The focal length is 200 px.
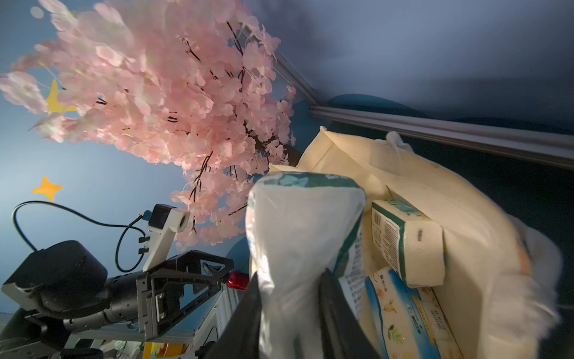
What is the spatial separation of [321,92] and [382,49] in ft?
1.092

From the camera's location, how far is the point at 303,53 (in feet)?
1.796

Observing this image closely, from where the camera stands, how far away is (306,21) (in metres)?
0.436

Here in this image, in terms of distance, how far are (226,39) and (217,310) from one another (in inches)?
34.04

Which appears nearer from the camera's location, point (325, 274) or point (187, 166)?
point (325, 274)

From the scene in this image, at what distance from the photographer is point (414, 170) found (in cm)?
19.5

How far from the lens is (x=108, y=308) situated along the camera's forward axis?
10.29 inches

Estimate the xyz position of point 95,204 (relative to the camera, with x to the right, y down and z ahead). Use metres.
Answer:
(-0.540, 0.083, 0.569)

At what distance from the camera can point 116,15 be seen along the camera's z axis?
19.4 cm

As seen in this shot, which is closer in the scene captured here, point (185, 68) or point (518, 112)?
point (185, 68)

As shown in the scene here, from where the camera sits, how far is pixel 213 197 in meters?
0.403

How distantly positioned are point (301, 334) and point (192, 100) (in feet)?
1.087

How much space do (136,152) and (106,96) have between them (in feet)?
0.325

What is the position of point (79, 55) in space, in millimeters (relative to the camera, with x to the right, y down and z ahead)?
(-224, -119, 217)

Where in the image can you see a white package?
(301, 236)

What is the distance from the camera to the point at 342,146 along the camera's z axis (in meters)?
0.269

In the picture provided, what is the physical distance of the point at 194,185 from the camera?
1.357ft

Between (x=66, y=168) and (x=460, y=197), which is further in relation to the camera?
(x=66, y=168)
